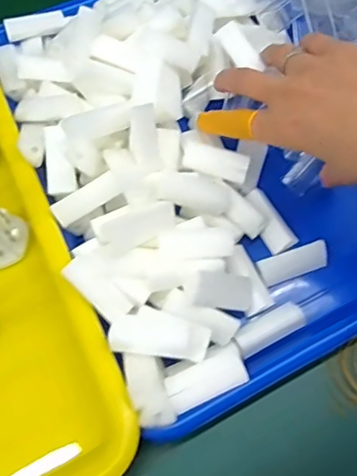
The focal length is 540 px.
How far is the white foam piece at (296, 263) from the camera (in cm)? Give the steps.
Edge pixels: (260, 275), (327, 251)
True size ≈ 4.8 cm
Apparent size = √((327 − 260)² + (275 − 251)²) = 71 px
Distance = focal length × true size ÷ apparent size = 540 × 4.8 ÷ 71 = 36.5 cm
